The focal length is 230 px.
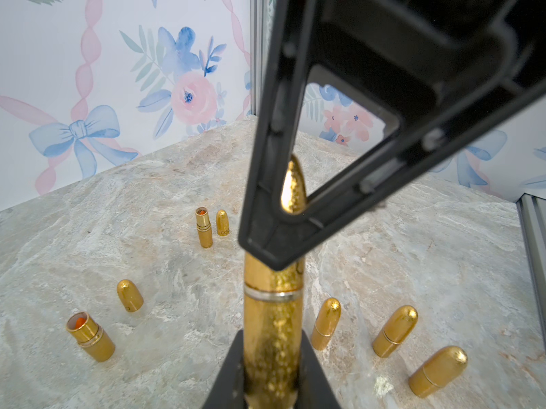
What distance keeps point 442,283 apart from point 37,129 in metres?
0.675

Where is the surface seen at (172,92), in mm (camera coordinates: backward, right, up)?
(-551, -241, 252)

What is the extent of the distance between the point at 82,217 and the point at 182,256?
0.635 feet

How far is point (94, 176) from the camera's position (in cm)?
45.5

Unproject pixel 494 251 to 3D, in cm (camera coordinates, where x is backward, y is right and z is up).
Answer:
(-36.7, 35.3, -7.0)

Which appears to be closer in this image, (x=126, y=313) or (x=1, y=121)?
(x=126, y=313)

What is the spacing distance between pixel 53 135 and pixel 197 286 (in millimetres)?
381

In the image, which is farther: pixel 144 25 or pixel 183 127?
pixel 183 127

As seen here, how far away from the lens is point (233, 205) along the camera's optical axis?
1.364ft

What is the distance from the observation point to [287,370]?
67 mm

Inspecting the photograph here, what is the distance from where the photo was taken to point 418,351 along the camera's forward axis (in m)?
0.250

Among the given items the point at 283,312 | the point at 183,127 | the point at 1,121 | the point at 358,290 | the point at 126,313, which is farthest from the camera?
the point at 183,127

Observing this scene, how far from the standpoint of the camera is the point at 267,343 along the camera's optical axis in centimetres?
6.6

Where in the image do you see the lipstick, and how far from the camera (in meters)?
(273, 326), 0.065 meters

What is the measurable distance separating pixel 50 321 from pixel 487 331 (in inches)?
19.65

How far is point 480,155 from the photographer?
0.506m

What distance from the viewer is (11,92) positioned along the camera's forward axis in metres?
0.350

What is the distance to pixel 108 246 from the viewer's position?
331 mm
